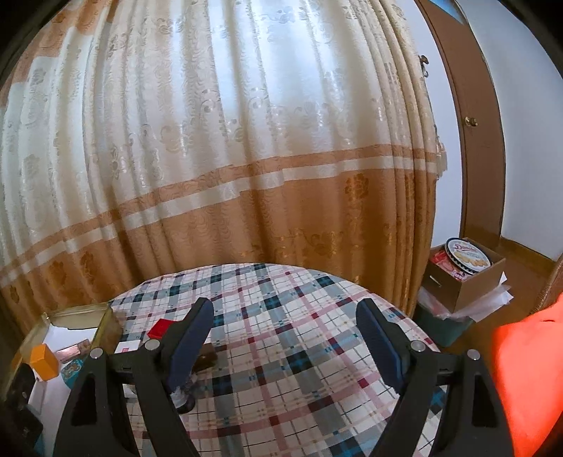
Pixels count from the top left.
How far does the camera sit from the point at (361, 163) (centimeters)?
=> 57.0 cm or so.
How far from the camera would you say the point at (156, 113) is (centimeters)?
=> Looks like 33.4 cm.
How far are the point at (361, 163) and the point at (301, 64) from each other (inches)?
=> Somewhere around 13.1 in.
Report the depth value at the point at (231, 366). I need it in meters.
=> The point at (231, 366) sits about 0.200 m away.
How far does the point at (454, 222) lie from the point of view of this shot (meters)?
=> Roughly 0.886 m from the viewpoint.
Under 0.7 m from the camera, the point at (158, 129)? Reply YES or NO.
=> YES
